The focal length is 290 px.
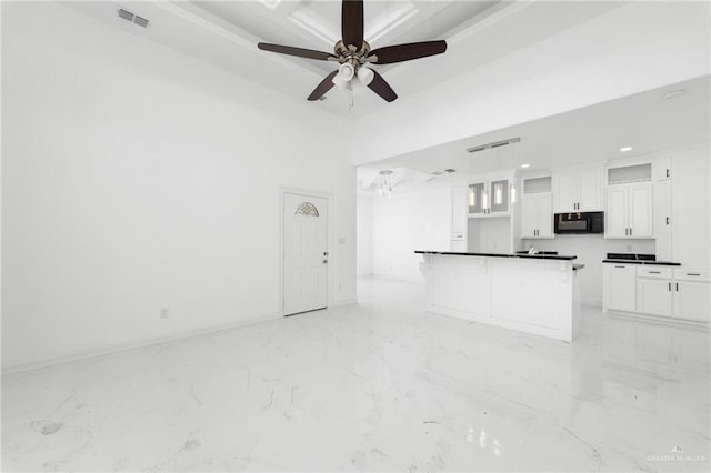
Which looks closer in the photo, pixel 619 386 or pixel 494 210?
pixel 619 386

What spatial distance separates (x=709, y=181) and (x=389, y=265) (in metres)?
6.68

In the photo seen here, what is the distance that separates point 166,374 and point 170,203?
191cm

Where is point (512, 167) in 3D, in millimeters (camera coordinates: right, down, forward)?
(2997, -1324, 5602)

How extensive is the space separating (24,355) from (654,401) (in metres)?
5.27

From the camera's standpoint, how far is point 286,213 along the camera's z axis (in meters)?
4.58

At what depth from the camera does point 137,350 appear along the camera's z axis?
10.4ft

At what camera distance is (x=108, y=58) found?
3100mm

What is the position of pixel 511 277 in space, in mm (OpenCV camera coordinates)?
(2117, 550, 3986)

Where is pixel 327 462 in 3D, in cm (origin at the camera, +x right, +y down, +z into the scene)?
(-15, 123, 160)

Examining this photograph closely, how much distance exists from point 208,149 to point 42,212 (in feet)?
5.65

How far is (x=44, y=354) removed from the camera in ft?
9.09

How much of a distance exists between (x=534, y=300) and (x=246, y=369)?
3494 millimetres

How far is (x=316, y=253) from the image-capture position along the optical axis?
4961 mm

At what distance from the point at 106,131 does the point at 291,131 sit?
2289 mm

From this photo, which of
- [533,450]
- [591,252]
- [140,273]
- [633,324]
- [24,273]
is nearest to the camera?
[533,450]

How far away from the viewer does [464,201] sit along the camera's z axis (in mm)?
6902

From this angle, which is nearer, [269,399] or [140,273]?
[269,399]

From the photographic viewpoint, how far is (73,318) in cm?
292

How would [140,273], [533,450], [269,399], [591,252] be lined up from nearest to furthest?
1. [533,450]
2. [269,399]
3. [140,273]
4. [591,252]

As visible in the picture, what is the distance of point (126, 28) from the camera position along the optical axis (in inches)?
124

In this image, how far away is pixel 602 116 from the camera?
126 inches

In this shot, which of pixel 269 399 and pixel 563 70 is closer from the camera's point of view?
pixel 269 399
